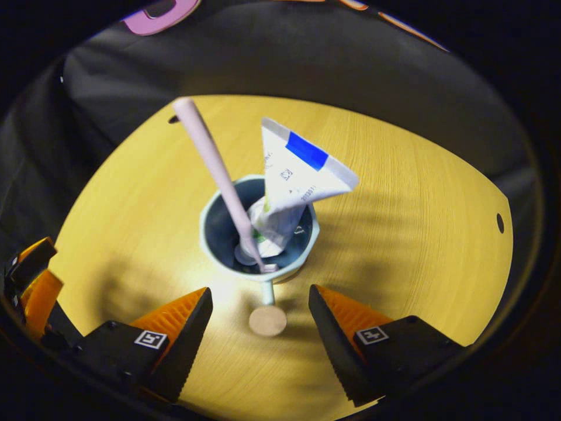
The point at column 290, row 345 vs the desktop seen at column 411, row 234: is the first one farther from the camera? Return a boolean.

false

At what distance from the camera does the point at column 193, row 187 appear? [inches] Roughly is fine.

12 in

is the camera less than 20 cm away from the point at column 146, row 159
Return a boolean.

false

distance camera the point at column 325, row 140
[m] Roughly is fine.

0.34 m

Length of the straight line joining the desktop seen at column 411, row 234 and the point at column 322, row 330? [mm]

226 mm

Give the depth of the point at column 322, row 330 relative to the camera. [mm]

98 mm

